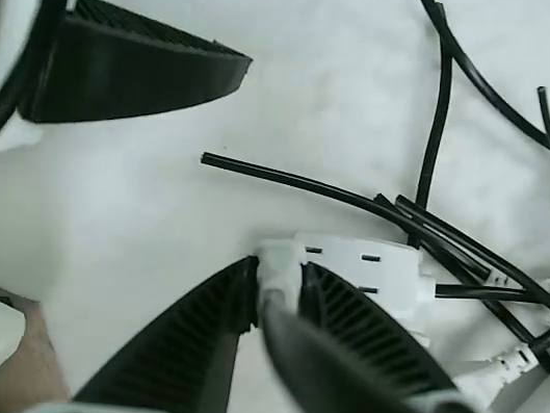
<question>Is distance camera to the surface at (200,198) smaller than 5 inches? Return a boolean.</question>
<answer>false</answer>
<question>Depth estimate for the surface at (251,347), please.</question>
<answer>7.4 inches</answer>
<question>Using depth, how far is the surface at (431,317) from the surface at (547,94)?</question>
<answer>4.7 inches</answer>
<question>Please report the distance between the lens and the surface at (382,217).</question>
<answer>7.7 inches</answer>
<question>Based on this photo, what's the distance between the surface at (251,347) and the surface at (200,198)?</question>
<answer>2.6 inches</answer>
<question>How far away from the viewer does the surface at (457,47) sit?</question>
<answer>8.0 inches</answer>
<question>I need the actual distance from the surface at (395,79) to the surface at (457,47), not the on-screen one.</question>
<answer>1.2 inches</answer>
